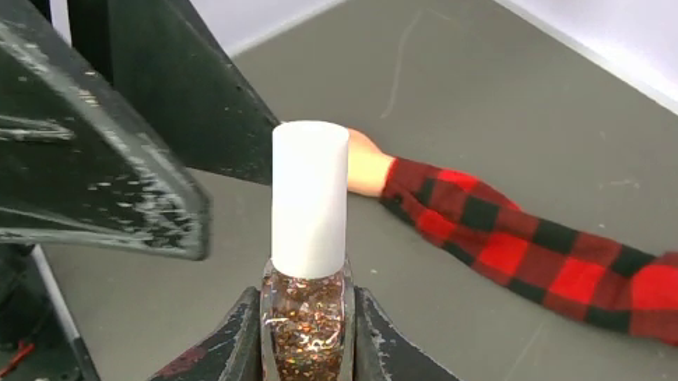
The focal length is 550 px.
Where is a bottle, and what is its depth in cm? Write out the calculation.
Position in the image: (308, 286)
Opposite edges: (264, 277), (351, 277)
Apparent size = 351 - 264 = 87 px
True size ≈ 1.9 cm
Depth = focal length * true size / apparent size = 550 * 1.9 / 87 = 12.0 cm
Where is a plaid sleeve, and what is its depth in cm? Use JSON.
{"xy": [675, 297], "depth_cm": 45.9}
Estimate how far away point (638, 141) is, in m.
0.633
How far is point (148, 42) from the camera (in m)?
0.157
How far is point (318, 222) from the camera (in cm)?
11.0
